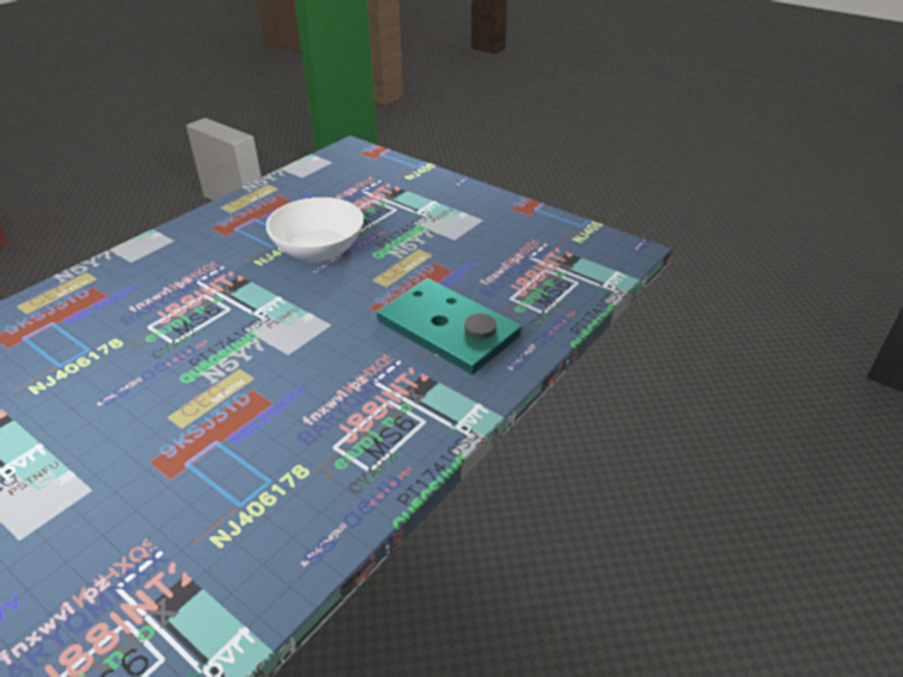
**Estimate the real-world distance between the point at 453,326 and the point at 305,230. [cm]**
33.6

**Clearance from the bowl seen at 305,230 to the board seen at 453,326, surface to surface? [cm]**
12.8

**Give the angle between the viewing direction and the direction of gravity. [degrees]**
50

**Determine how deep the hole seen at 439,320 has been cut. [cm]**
1.3

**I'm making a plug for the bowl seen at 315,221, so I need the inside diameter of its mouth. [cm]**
13.5

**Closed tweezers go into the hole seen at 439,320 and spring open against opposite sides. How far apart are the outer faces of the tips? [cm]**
2.3

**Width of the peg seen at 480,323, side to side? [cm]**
4.0

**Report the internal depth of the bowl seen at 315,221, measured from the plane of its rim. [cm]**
4.0

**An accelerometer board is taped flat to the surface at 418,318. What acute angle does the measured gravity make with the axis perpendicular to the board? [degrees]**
0

